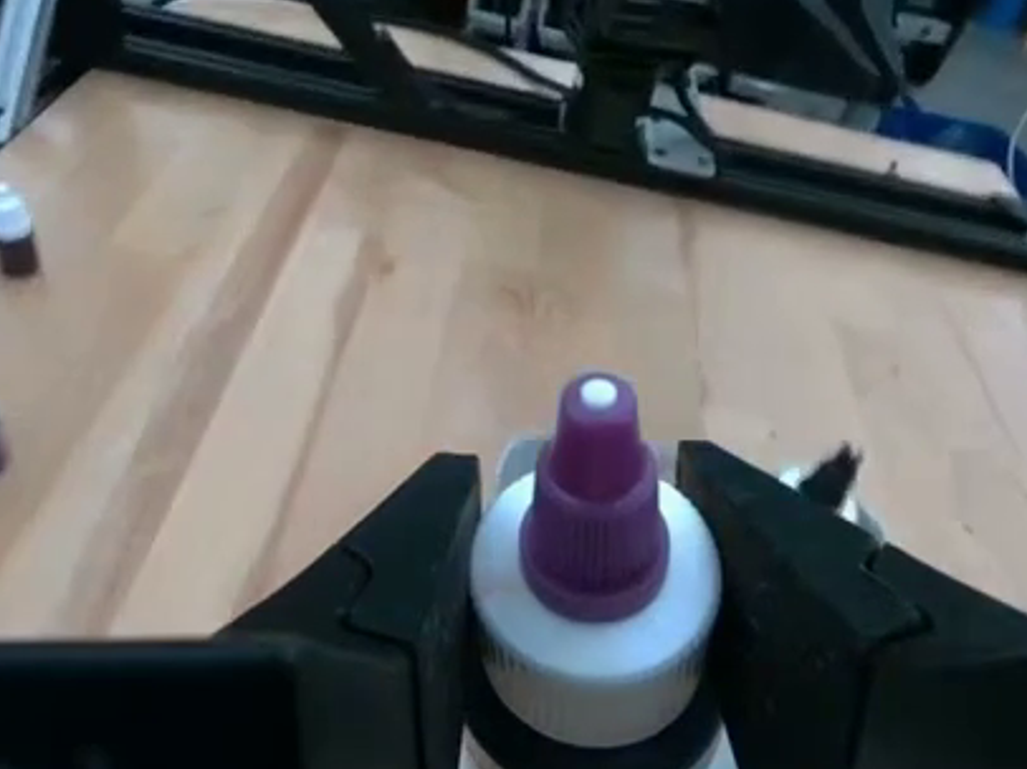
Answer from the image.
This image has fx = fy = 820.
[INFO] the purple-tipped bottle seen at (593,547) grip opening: 1.1 centimeters
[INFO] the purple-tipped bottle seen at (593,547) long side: 2.3 centimeters
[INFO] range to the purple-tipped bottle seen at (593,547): 7.5 centimeters
